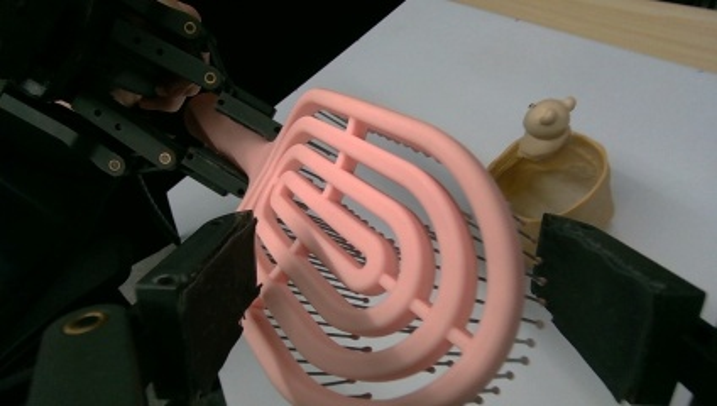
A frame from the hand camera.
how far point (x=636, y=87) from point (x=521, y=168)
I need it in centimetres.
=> 15.9 cm
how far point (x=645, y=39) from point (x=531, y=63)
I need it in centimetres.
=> 11.2 cm
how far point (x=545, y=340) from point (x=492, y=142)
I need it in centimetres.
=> 18.7 cm
